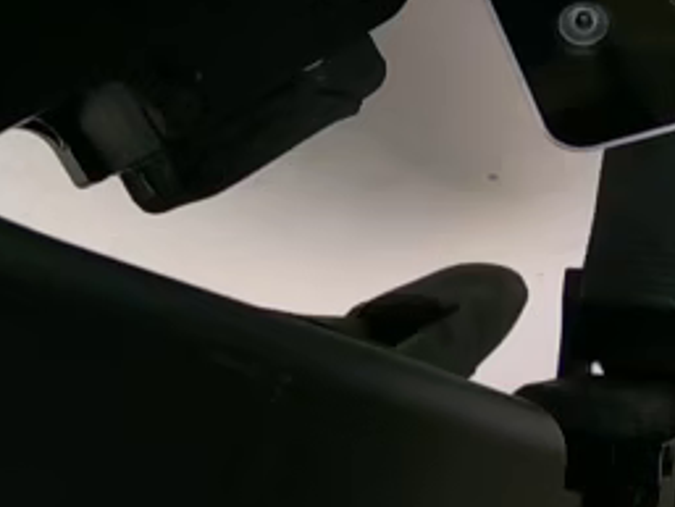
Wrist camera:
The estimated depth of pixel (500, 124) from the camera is 25.5 cm.
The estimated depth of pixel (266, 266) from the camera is 30.4 cm.
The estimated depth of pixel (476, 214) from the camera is 28.7 cm.
